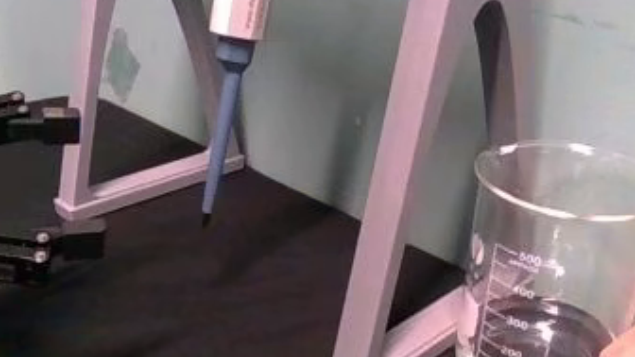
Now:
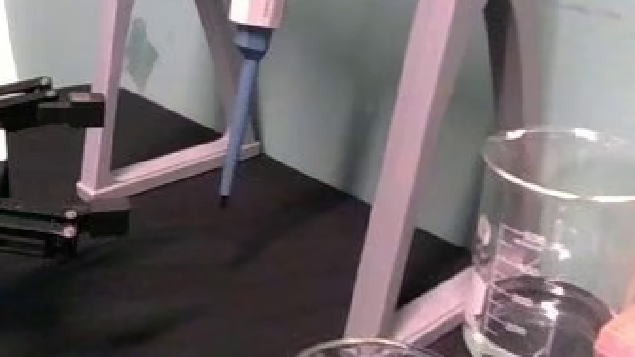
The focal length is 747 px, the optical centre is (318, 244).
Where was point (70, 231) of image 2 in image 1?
[42, 255]
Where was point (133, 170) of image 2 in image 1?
[112, 186]
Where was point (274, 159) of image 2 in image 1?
[260, 173]
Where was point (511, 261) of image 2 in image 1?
[504, 282]
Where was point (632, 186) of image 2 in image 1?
[629, 203]
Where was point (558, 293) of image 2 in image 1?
[553, 313]
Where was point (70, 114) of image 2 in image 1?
[44, 131]
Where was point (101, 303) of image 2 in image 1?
[78, 325]
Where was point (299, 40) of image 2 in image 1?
[285, 51]
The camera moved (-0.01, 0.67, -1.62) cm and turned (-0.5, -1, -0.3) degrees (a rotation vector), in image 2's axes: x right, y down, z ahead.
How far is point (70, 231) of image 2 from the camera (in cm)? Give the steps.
Match in image 1: (42, 255)
Lens distortion: small
Corrected for the turn = (42, 255) rotated by (0.5, 1, 0.3) degrees = (57, 247)
Parallax in y = 247 - 231 = 16 px
Pixels from centre = 247 - 244 = 3 px
Depth = (focal length × move down - pixels from centre × move ahead) / parallax = (747 × 0.67 - 3 × (-1.62)) / 16 = (500.49 - (-4.86)) / 16 = 505.35 / 16 = 31.6 cm
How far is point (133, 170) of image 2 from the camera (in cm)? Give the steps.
Match in image 1: (112, 186)
Lens distortion: small
Corrected for the turn = (112, 186) rotated by (0.5, 1, 0.3) degrees = (126, 179)
Parallax in y = 179 - 170 = 9 px, too small to triangulate
Depth by eye ≈ 59.3 cm
